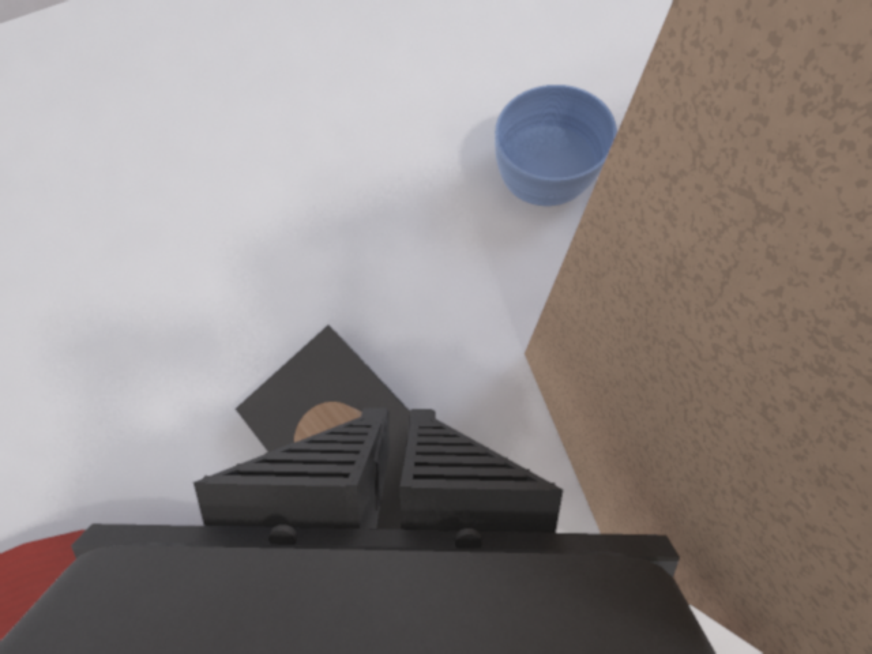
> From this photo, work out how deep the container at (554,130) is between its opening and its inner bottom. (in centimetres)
2.1 cm.
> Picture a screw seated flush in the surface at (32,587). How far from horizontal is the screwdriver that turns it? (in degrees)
79 degrees.
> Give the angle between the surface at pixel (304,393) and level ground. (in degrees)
0 degrees.
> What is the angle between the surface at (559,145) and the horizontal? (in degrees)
0 degrees.
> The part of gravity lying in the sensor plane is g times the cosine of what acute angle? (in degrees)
71 degrees.
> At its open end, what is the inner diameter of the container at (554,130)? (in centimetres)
5.0 cm.
